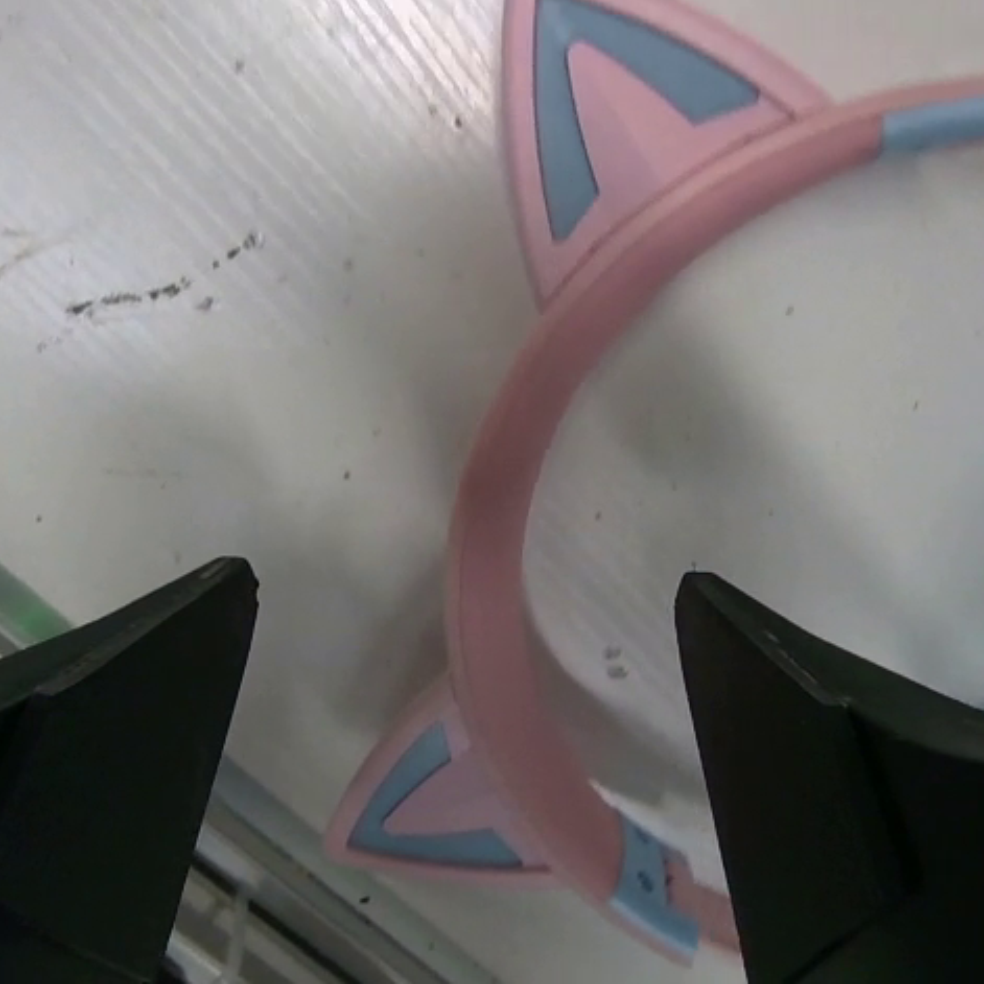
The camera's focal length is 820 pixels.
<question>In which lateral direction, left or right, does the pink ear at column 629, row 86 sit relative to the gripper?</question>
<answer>right</answer>
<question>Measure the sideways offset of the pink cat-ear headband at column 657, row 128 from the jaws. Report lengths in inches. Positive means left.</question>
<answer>-1.2</answer>
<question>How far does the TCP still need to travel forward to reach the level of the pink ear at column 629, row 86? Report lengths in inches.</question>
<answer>1.8</answer>
